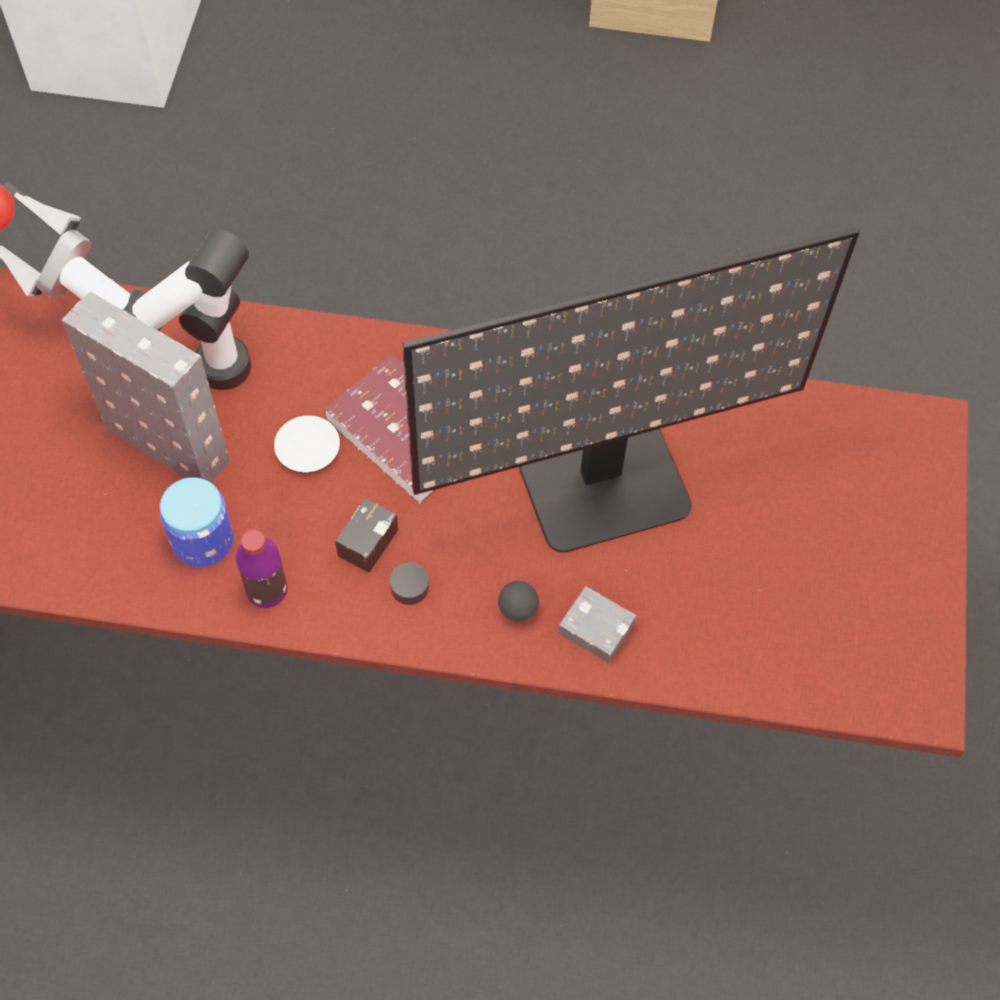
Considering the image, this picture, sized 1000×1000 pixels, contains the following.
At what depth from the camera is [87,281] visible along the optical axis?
2123mm

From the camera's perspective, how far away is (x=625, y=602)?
2.122 meters

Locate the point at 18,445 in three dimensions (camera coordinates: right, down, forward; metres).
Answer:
(-0.706, -0.080, 2.226)

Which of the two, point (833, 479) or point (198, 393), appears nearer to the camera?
point (198, 393)

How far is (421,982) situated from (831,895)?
0.738 m

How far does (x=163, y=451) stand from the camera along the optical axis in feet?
7.120

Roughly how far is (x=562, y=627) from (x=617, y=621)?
7.6 cm

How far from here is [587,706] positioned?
112.42 inches

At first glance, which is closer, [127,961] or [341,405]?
[341,405]

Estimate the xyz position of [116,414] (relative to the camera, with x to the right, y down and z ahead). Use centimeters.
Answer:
(-54.6, -12.2, 216.5)

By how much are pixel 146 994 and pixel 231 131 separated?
6.330 feet

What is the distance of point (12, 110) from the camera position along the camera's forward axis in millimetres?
3533

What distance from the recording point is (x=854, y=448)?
2.248m

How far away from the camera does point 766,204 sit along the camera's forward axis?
11.275ft

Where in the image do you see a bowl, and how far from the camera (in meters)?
(306, 443), 2.231 meters

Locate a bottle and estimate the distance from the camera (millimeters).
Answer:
(261, 570), 2013 millimeters

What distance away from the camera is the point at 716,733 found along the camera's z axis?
9.299 feet

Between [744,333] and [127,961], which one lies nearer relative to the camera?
[744,333]

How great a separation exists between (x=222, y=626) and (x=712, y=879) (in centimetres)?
109.6
